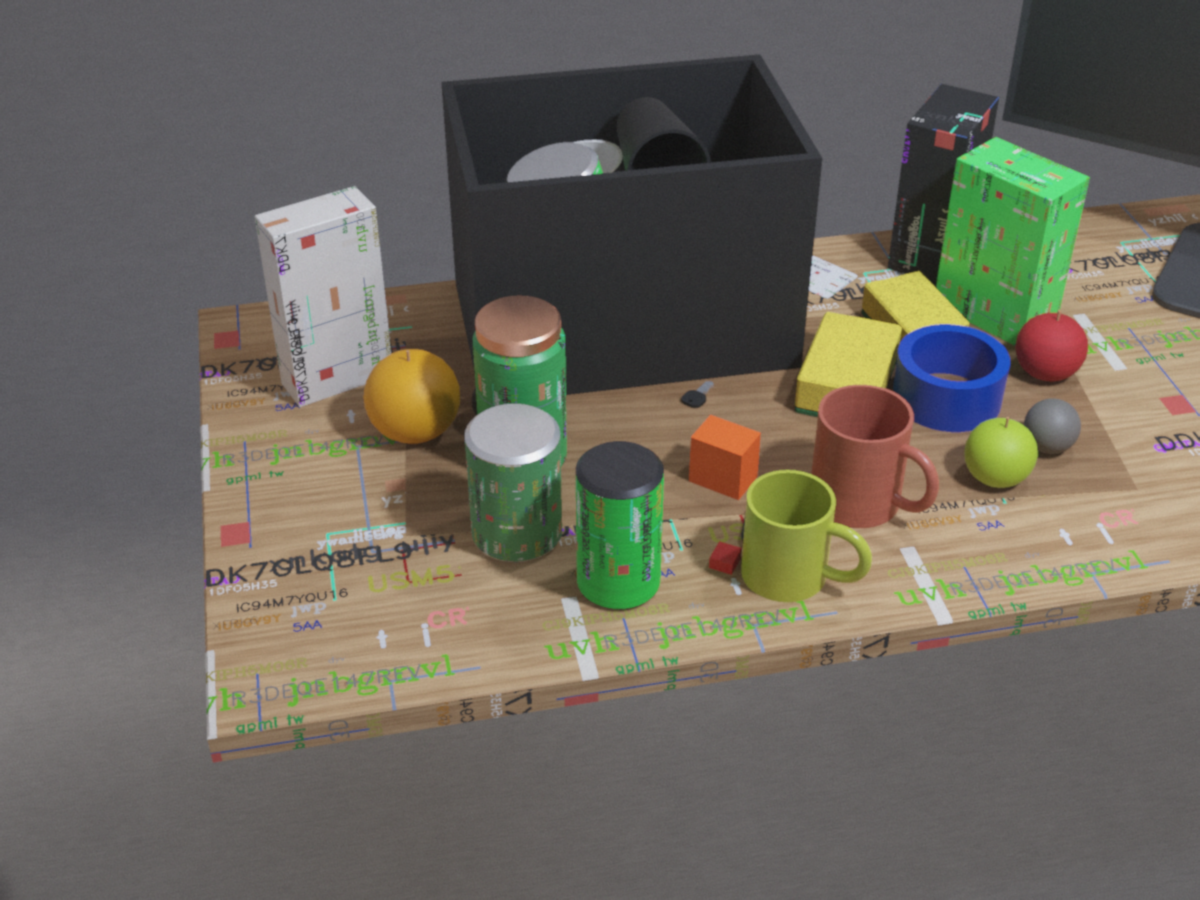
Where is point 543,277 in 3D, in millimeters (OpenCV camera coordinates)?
(-48, -148, 1353)

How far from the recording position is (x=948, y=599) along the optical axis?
1236mm

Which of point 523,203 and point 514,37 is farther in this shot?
point 514,37

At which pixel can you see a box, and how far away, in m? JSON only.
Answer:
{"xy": [933, 173], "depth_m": 1.511}

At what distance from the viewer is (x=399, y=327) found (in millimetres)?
1521

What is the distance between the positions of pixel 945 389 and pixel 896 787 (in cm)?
91.0

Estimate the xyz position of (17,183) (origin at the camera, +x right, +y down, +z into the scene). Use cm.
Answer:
(-123.7, -56.6, 335.3)

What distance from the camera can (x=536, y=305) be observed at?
1288mm

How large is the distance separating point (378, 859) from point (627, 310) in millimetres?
963

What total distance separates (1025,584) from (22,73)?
3.19 meters

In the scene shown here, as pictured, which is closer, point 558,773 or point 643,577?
point 643,577

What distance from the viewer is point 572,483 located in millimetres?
1343

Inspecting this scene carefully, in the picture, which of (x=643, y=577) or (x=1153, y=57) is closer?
(x=643, y=577)

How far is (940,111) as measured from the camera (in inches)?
59.50

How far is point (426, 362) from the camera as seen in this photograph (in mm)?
1351

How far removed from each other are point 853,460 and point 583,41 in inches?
111.15

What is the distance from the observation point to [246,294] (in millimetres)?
3029

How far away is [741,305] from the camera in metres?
1.41

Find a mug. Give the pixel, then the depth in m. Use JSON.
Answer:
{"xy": [794, 550], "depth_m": 1.198}
